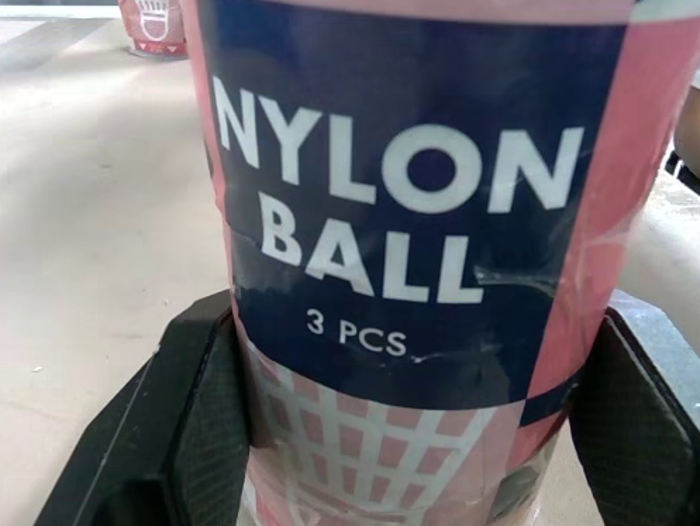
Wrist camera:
the surface at 48,85-the surface at 310,327 closer to camera = The surface at 310,327.
the surface at 45,447 z-depth = 11.5 cm.
closer: the surface at 444,488 or the surface at 110,215 = The surface at 444,488.
lens-to-surface at 147,59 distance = 41.2 cm.
